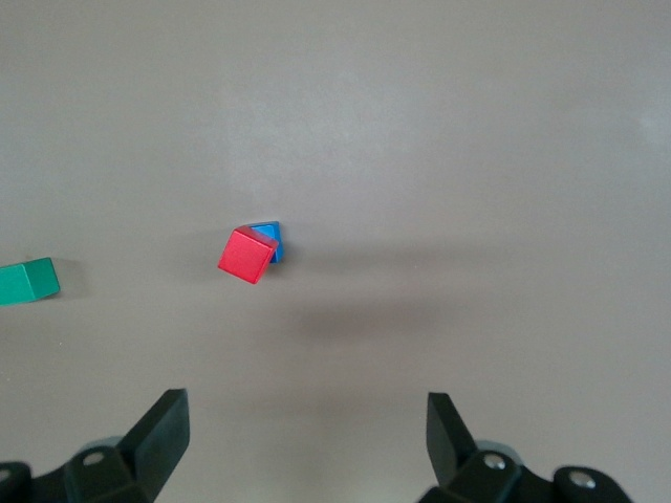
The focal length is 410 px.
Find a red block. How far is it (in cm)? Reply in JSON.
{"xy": [247, 254], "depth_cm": 45.6}
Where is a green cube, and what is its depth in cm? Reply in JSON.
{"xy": [26, 282], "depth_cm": 51.5}
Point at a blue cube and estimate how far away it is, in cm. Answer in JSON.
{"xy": [268, 227], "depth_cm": 50.6}
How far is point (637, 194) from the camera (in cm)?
54.1
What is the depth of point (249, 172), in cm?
53.8
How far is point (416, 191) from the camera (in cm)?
54.1
